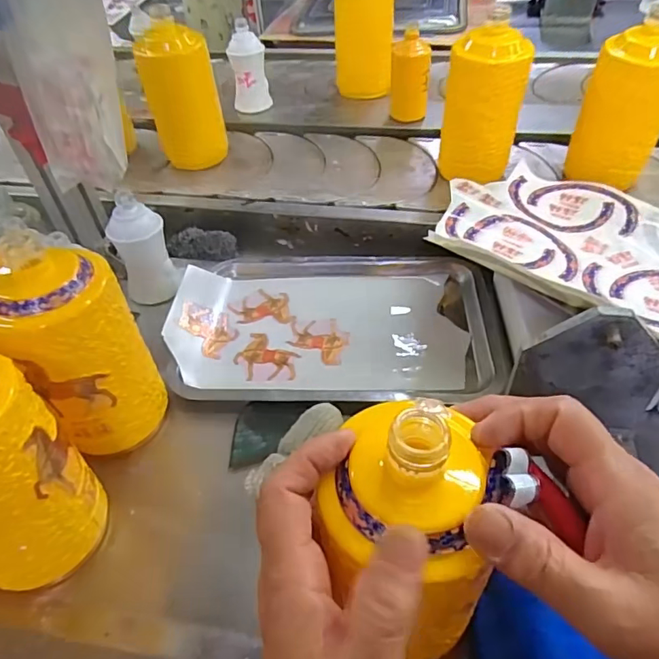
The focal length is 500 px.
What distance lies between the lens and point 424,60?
2.265 ft

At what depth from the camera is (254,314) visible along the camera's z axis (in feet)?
1.768

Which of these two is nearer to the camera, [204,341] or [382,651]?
[382,651]

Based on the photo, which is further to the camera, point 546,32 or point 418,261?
point 546,32

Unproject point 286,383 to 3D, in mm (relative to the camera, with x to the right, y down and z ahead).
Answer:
(-40, 50, 470)

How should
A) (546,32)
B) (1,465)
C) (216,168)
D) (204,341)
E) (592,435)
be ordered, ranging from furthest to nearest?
(546,32) → (216,168) → (204,341) → (1,465) → (592,435)

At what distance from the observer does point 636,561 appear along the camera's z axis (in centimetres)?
18.0

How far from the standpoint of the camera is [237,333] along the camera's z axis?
518 mm

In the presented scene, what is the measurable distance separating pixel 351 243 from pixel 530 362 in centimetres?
30.0

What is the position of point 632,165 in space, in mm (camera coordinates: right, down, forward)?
(358, -194, 597)

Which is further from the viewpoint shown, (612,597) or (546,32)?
(546,32)

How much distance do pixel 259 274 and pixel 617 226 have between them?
1.277 ft

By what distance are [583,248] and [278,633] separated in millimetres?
468

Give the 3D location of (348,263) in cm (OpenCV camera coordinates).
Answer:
(2.2, -7.5, 57.7)

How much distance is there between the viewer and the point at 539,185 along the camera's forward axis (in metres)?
0.592

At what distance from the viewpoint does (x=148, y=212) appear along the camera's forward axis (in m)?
0.515

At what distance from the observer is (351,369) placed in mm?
479

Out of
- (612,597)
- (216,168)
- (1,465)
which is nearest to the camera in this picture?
(612,597)

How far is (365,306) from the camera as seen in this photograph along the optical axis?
1.763ft

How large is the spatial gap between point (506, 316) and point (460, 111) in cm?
25.5

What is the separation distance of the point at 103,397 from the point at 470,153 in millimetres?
492

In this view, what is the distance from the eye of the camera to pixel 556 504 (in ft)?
0.695

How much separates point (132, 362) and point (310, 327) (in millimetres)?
191
